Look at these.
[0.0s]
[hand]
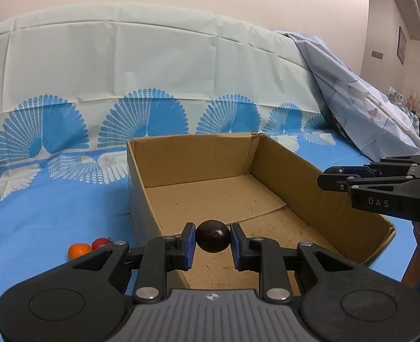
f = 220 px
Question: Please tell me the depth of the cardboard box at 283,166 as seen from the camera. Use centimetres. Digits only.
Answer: 43.0

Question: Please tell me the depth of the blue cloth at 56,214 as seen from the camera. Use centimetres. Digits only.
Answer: 34.1

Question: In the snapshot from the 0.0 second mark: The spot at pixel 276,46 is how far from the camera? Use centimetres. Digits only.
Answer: 77.4

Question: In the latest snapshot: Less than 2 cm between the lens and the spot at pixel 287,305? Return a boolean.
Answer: False

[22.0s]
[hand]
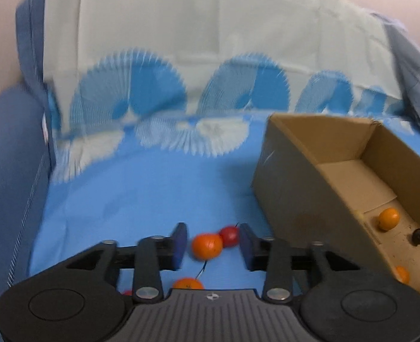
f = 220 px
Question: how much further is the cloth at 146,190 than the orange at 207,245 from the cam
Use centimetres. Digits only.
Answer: 9.2

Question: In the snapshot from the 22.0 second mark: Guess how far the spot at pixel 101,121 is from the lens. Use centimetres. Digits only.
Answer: 44.5

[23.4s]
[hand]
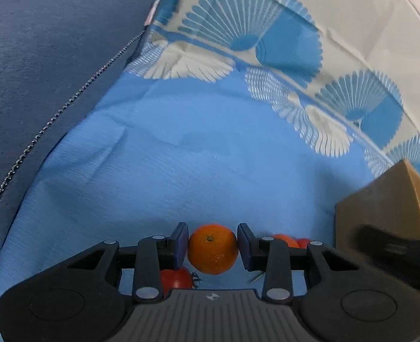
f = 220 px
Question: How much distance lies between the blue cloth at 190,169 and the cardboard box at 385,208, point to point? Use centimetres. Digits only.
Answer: 23.9

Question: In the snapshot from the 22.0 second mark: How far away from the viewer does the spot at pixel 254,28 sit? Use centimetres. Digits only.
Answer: 45.9

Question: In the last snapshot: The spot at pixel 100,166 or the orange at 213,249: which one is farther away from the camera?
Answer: spot at pixel 100,166

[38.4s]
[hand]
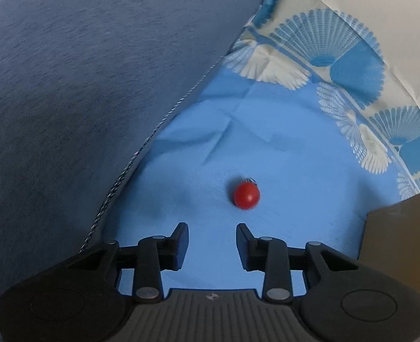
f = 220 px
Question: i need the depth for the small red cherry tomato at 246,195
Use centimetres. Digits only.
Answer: 24.6

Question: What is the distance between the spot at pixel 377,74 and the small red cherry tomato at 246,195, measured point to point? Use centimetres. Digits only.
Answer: 40.5

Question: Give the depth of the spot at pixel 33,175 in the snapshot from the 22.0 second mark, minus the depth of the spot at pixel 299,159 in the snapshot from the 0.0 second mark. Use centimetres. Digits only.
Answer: -10.1

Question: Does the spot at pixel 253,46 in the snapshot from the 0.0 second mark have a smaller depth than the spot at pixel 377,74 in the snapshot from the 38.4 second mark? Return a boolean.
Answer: False

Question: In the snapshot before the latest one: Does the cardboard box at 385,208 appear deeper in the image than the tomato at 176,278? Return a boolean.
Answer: True

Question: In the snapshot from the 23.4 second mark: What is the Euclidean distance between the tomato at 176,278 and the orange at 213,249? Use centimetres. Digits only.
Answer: 5.3

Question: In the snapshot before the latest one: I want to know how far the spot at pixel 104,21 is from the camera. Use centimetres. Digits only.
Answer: 18.4

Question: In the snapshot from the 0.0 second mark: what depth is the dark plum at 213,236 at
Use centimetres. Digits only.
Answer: 13.4

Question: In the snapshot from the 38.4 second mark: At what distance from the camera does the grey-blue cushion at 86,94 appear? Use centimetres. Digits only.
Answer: 10.3

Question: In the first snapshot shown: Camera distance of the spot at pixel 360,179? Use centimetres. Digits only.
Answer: 17.5

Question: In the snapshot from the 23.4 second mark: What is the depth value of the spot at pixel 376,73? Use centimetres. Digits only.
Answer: 33.8

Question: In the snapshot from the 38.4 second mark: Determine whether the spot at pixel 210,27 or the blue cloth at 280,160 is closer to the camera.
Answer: spot at pixel 210,27

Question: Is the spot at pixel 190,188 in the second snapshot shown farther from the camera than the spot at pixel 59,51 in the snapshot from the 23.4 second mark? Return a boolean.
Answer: True

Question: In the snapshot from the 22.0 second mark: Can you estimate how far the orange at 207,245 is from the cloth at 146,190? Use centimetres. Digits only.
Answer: 14.8

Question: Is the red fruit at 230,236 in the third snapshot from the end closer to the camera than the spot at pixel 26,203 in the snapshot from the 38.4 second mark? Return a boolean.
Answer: False

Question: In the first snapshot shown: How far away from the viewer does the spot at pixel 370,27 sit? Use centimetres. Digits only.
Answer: 176.0

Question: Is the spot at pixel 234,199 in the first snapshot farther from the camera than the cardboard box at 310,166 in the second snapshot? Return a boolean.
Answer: True

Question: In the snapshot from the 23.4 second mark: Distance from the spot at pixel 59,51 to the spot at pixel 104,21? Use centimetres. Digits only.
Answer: 7.6

